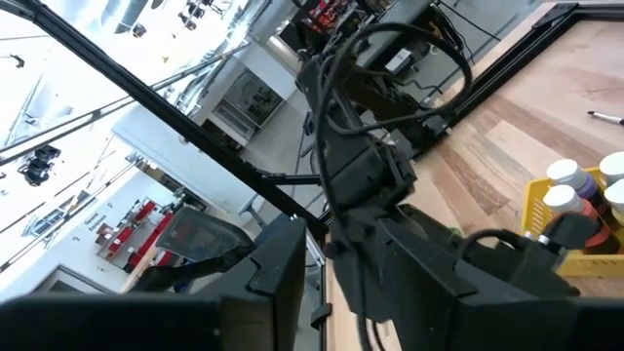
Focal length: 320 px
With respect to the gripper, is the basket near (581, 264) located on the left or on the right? Right
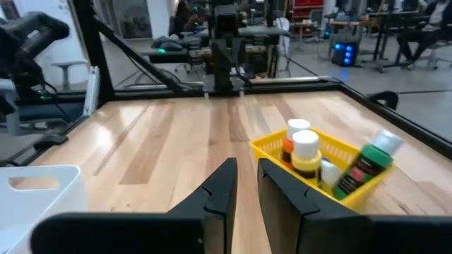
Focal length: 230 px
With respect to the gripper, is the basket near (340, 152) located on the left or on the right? Right
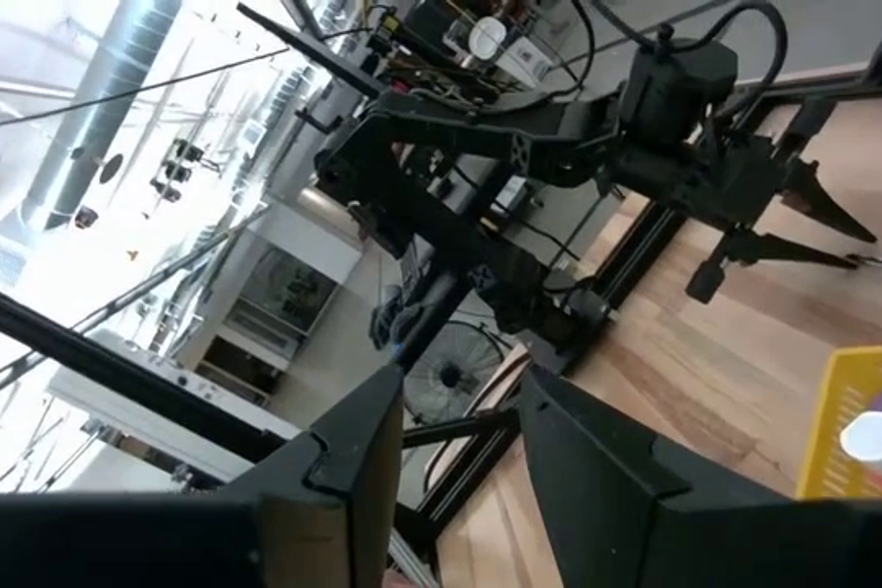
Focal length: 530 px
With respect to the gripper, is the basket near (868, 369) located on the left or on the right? Right
